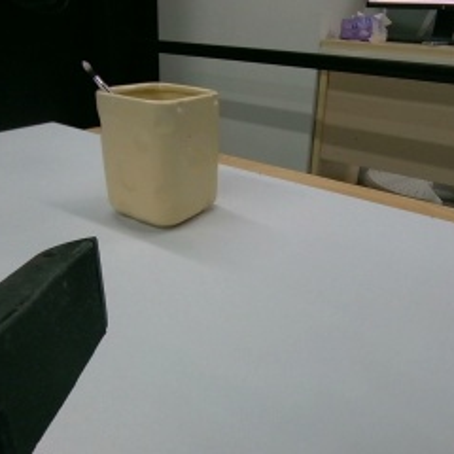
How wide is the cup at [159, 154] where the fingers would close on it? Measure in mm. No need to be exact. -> around 94 mm
